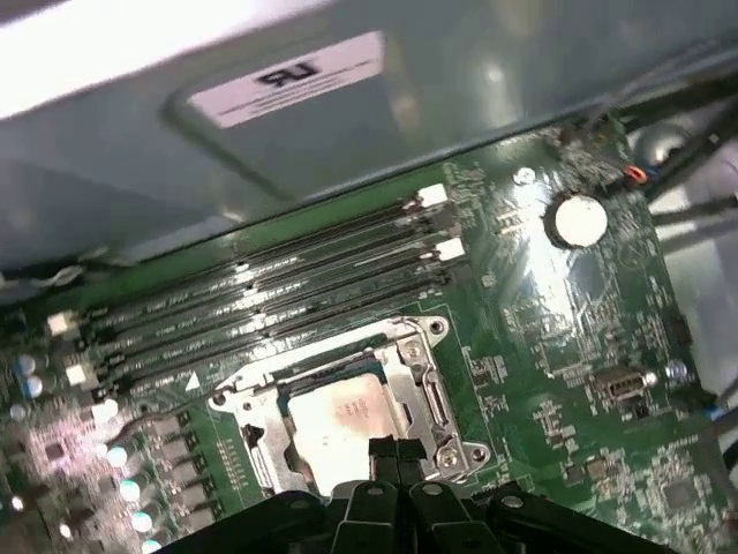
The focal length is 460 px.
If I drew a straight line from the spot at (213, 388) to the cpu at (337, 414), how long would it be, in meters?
roughly 0.053 m
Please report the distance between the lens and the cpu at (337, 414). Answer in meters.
roughly 0.181 m
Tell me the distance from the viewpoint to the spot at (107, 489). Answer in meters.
roughly 0.192 m
